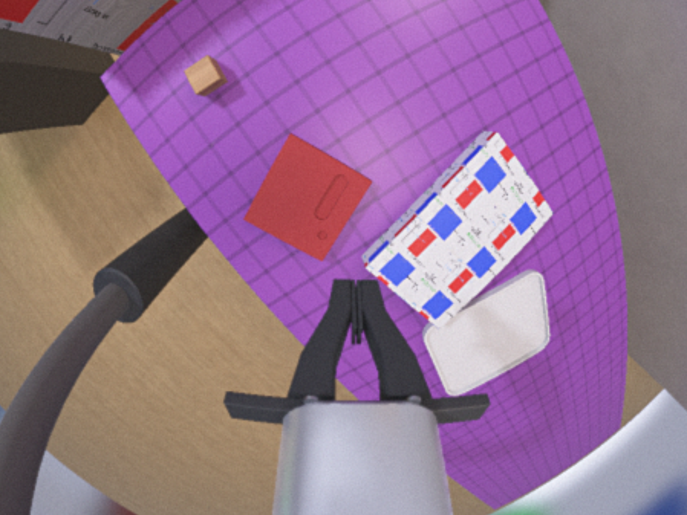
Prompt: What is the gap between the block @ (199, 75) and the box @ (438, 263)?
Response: 25.5 centimetres

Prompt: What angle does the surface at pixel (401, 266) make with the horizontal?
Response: 0 deg

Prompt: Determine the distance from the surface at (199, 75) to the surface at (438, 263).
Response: 33.8 centimetres

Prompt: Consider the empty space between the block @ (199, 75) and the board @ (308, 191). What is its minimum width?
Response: 9.5 centimetres

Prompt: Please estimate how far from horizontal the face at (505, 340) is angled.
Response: 0 deg

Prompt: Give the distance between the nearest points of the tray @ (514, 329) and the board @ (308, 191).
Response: 18.3 centimetres

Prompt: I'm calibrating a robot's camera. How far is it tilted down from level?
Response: 66 deg

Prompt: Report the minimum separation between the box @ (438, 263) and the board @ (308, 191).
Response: 4.1 centimetres

